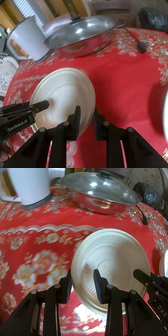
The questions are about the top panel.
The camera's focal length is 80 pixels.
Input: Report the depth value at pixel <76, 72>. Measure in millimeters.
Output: 153 mm
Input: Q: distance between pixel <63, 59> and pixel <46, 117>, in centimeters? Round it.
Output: 22 cm
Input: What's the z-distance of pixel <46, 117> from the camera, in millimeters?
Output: 157 mm
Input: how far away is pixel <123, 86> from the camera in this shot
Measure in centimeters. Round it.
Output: 16 cm
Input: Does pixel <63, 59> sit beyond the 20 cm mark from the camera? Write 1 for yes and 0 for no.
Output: 1
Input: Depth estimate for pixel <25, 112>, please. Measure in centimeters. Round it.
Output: 9 cm
